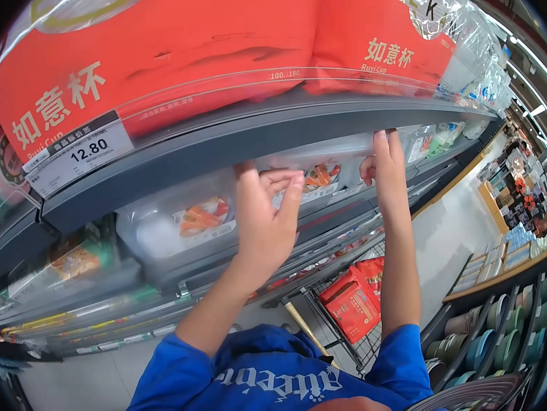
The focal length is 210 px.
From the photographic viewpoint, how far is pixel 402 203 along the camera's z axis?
0.270 metres

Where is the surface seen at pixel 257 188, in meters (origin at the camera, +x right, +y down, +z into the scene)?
(-0.016, -0.017, 0.220)

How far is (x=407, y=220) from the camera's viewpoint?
10.90 inches

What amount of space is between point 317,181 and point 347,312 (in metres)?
0.868

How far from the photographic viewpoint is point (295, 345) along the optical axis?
0.508m

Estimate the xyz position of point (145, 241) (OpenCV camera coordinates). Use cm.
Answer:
(-20.2, 5.6, 28.6)

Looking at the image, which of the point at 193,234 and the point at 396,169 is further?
the point at 193,234

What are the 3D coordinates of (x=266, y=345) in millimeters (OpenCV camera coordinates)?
(-19, 371, 471)

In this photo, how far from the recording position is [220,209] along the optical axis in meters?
0.315

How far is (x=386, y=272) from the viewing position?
32.8 centimetres

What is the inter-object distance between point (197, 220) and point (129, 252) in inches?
6.17

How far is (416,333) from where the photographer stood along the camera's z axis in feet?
0.891

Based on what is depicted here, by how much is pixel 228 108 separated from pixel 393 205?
25.0cm

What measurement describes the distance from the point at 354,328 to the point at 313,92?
3.619ft

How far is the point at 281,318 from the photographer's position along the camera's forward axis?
145.7cm

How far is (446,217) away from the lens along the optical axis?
2.256 metres

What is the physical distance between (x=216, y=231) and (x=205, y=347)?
20.6 centimetres

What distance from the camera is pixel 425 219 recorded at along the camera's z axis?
210.0cm

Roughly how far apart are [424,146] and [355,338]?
3.203ft
